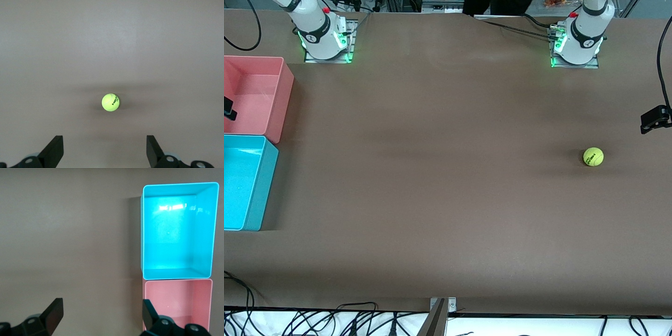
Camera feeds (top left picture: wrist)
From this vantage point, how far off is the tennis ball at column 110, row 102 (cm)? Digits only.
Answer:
48.0
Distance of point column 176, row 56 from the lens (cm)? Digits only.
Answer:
52.2
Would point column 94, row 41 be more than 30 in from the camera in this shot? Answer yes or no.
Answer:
no
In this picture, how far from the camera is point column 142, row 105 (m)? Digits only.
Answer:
0.563
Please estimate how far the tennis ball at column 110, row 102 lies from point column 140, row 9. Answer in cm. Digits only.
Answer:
34.5
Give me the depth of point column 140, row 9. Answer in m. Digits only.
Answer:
0.497
